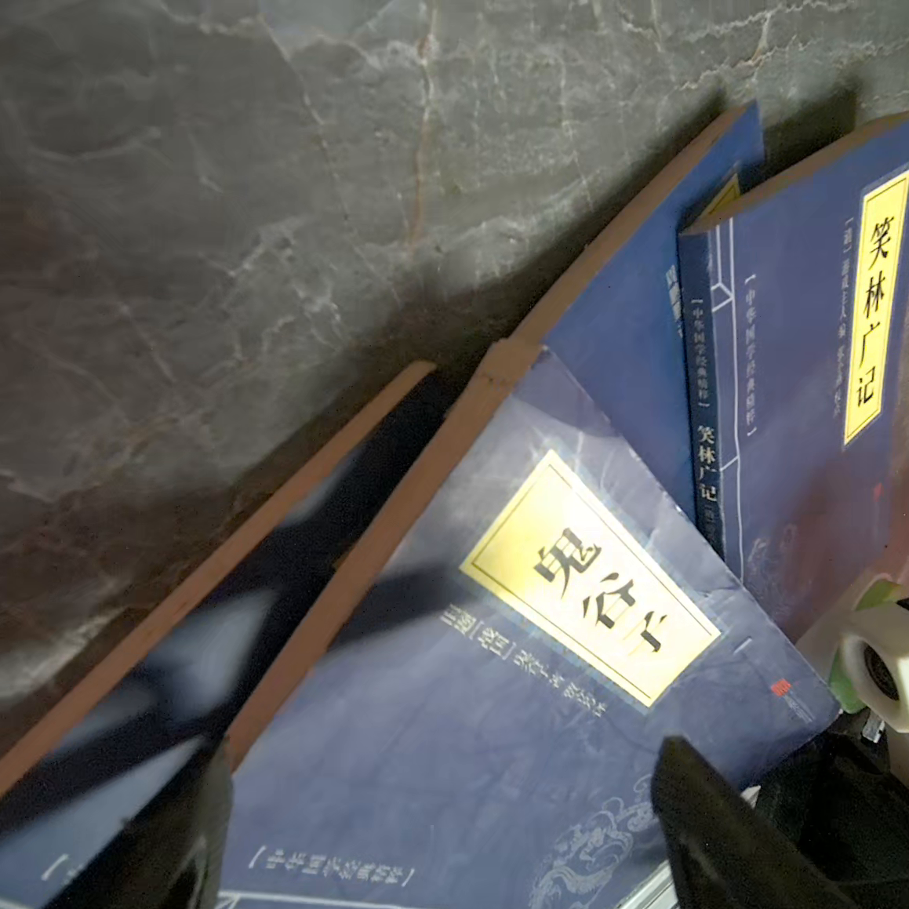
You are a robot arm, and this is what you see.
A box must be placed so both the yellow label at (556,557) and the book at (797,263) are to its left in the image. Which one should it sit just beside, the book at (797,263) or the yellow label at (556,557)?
the book
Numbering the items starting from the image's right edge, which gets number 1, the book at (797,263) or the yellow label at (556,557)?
the book
